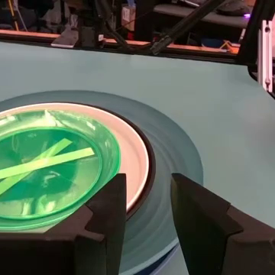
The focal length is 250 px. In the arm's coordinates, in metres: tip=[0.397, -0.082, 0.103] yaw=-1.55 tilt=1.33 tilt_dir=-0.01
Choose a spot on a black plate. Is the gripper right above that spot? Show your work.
Black plate: pixel (150, 173)
Where the gripper would land: (129, 269)
Gap right in the picture ~ 0.021 m
Gap up in the picture ~ 0.086 m
Picture right, in the arm's axes = (cos(yaw), sin(yaw)) = (cos(-1.55), sin(-1.55)) = (0.021, -1.000)
Picture up, in the arm's axes = (-sin(yaw), cos(yaw)) = (1.000, 0.021)
Move = gap right * picture right + gap up * picture up = 0.021 * (0.021, -1.000) + 0.086 * (1.000, 0.021) = (0.086, -0.019) m
Goal = tip + move = (0.397, -0.082) + (0.086, -0.019) = (0.483, -0.101) m
Distance to move = sqrt(0.086**2 + (-0.019)**2) = 0.088 m
Lined up (within 0.02 m)? 0.088 >= 0.02, so no
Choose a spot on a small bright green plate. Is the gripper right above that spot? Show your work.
Small bright green plate: pixel (40, 167)
Where the gripper would land: (129, 269)
Gap right in the picture ~ -0.081 m
Gap up in the picture ~ 0.099 m
Picture right, in the arm's axes = (cos(yaw), sin(yaw)) = (cos(-1.55), sin(-1.55)) = (0.021, -1.000)
Picture up, in the arm's axes = (-sin(yaw), cos(yaw)) = (1.000, 0.021)
Move = gap right * picture right + gap up * picture up = -0.081 * (0.021, -1.000) + 0.099 * (1.000, 0.021) = (0.097, 0.083) m
Goal = tip + move = (0.397, -0.082) + (0.097, 0.083) = (0.494, 0.001) m
Distance to move = sqrt(0.097**2 + 0.083**2) = 0.128 m
Lined up (within 0.02 m)? 0.128 >= 0.02, so no
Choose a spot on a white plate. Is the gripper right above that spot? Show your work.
White plate: pixel (134, 156)
Where the gripper would land: (129, 269)
Gap right in the picture ~ 0.006 m
Gap up in the picture ~ 0.113 m
Picture right, in the arm's axes = (cos(yaw), sin(yaw)) = (cos(-1.55), sin(-1.55)) = (0.021, -1.000)
Picture up, in the arm's axes = (-sin(yaw), cos(yaw)) = (1.000, 0.021)
Move = gap right * picture right + gap up * picture up = 0.006 * (0.021, -1.000) + 0.113 * (1.000, 0.021) = (0.113, -0.004) m
Goal = tip + move = (0.397, -0.082) + (0.113, -0.004) = (0.510, -0.086) m
Distance to move = sqrt(0.113**2 + (-0.004)**2) = 0.113 m
Lined up (within 0.02 m)? 0.113 >= 0.02, so no
